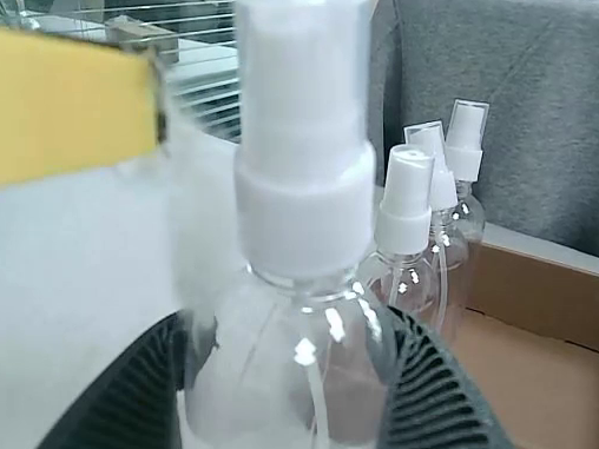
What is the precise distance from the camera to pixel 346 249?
0.089m

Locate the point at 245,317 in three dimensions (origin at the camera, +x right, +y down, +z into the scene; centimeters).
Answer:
(-1.0, 1.8, 10.0)

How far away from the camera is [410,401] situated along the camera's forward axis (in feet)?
0.304

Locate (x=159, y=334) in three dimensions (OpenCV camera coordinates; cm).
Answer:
(-2.9, 2.3, 11.2)

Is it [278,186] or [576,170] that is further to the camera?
[576,170]

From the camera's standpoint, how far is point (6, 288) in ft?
1.115

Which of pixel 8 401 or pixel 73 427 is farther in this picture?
pixel 8 401

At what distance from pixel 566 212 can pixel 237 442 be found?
1.376ft

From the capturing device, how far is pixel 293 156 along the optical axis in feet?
0.265

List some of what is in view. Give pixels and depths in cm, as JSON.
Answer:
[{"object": "held bottle", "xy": [283, 444], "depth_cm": 10.2}]

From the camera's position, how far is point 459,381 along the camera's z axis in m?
0.093

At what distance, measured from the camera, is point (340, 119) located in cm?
8.0

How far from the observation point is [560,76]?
0.413m

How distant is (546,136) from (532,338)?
17.4 cm

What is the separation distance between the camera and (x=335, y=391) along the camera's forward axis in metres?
0.102

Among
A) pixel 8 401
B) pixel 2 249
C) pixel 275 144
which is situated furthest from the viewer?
pixel 2 249

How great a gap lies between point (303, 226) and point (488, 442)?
0.043m
